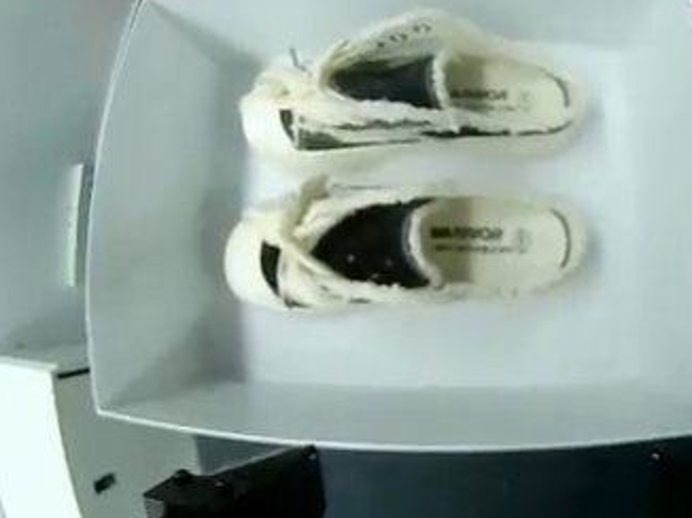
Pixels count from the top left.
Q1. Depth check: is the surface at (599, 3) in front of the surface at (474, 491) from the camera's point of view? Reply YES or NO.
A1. YES

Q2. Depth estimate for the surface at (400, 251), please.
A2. Around 26.9 cm

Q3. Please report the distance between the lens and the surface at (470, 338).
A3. Around 32.9 cm

